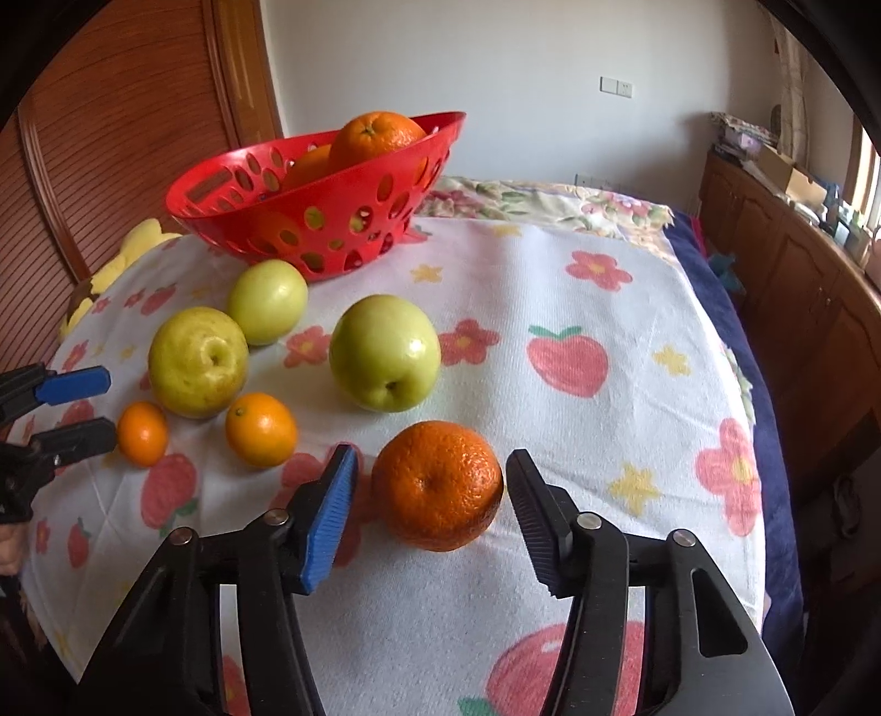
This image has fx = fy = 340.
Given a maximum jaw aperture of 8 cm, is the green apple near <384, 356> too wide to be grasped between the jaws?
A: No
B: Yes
A
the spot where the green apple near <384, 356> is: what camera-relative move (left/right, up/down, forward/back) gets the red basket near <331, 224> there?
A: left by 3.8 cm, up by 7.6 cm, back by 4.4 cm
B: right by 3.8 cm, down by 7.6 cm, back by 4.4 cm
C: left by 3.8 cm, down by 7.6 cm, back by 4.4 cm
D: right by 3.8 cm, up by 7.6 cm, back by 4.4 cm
B
